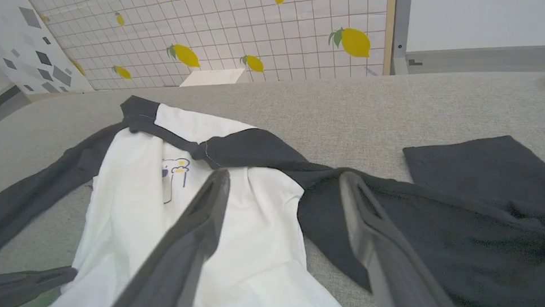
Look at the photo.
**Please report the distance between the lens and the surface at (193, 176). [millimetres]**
273 millimetres

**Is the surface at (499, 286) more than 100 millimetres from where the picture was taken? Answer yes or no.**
yes

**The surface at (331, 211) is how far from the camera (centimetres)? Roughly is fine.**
22 centimetres

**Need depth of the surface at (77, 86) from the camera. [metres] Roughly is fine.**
1.24 metres

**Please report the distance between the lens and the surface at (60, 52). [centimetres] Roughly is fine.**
111 centimetres

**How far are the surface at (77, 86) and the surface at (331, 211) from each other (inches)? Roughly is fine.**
56 inches

